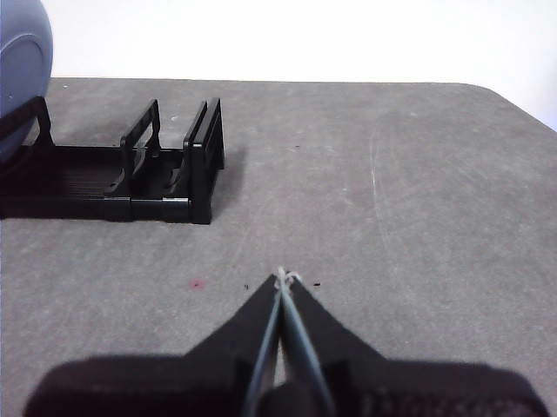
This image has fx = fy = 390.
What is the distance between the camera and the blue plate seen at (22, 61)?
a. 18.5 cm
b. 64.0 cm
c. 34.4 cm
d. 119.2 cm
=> c
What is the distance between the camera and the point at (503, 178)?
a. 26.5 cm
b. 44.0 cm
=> b
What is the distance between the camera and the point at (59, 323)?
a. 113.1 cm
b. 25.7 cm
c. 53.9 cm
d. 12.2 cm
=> b
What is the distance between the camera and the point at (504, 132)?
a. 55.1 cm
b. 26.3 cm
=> a
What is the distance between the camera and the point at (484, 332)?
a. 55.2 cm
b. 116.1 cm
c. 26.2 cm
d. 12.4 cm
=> c
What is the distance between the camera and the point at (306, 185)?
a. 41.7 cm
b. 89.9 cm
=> a
